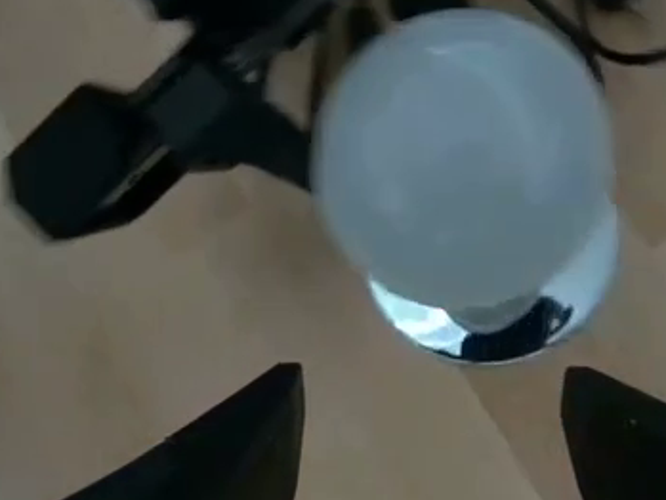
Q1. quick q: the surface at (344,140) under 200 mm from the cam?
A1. Yes

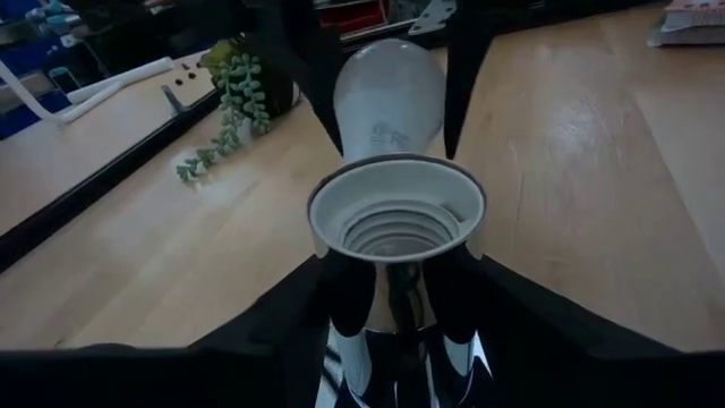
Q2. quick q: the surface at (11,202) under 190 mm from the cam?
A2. No

